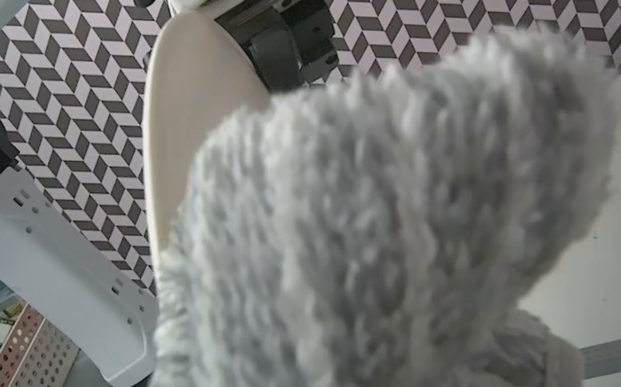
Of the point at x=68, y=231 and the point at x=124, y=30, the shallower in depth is the point at x=68, y=231.
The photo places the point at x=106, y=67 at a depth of 66 cm.
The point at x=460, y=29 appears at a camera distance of 69 cm.
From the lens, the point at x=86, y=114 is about 69 cm away.
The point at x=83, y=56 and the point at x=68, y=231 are 30 cm apart.
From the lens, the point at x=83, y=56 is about 65 cm away.
